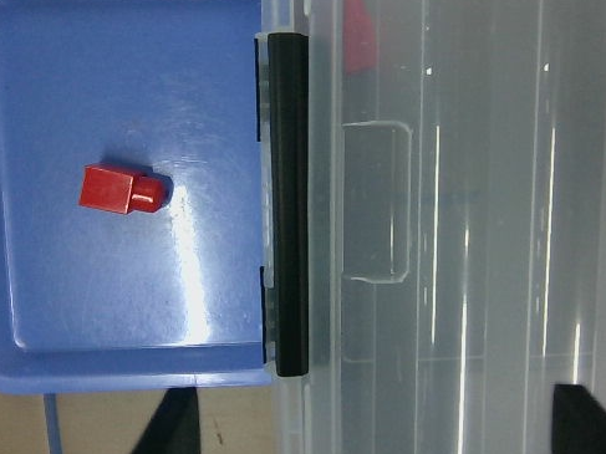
the blue tray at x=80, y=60 left or right of hand	left
the blue tray offset above or below gripper aim (wrist camera) (cm)	12 up
